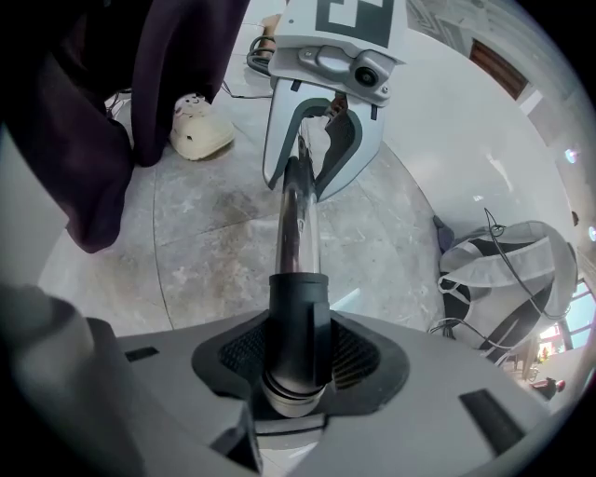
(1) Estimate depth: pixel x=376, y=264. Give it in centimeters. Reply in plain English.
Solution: The estimated depth of pixel x=376, y=264 from the camera is 24.7 cm.
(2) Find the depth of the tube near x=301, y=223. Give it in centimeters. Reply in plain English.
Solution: The tube near x=301, y=223 appears at a camera distance of 11.1 cm.
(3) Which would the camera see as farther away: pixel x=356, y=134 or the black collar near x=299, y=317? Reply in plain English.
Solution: Comparing pixel x=356, y=134 with the black collar near x=299, y=317, the object at greater depth is pixel x=356, y=134.
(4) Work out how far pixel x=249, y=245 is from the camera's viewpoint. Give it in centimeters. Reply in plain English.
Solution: Relative to the camera, pixel x=249, y=245 sits at a depth of 18.3 cm.
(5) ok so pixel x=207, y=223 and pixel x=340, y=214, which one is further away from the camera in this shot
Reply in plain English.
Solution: Checking pixel x=207, y=223 against pixel x=340, y=214, the farther from the camera turns out to be pixel x=340, y=214.
